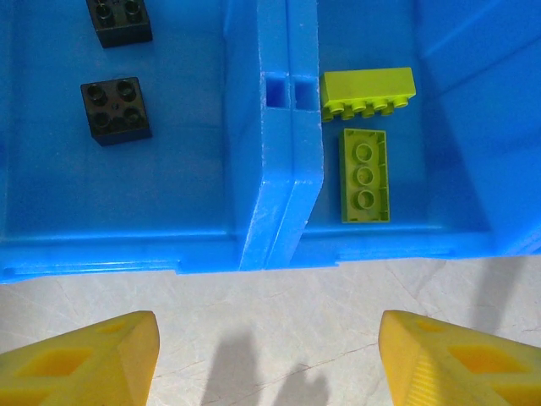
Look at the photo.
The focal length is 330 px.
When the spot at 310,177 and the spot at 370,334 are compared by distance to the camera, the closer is the spot at 310,177.
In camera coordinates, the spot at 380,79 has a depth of 8.5 in.
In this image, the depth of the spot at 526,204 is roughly 7.1 in.
